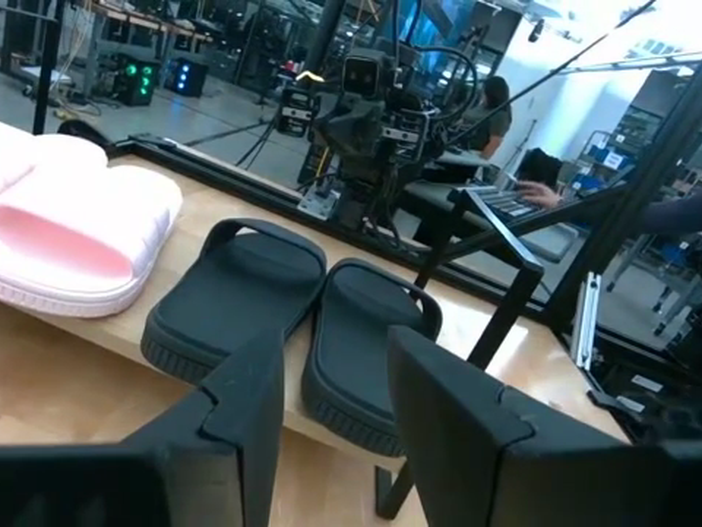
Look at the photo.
Operator: From the tips of the fingers, how far forward along the approach axis is the wide strap @ <116, 204>?
Robot: Approximately 22.0 centimetres
Operator: If the gripper were to line up with the pink slide @ <57, 256>, would it shift left or right?
Robot: Left
Operator: Tool tip moves 41 centimetres along its heading. Still short of the pink slide @ <57, 256> afterwards? Reply YES or NO.
Robot: NO
Operator: Side of the wide strap @ <116, 204> with respect to the end effector: left or right?
Robot: Left
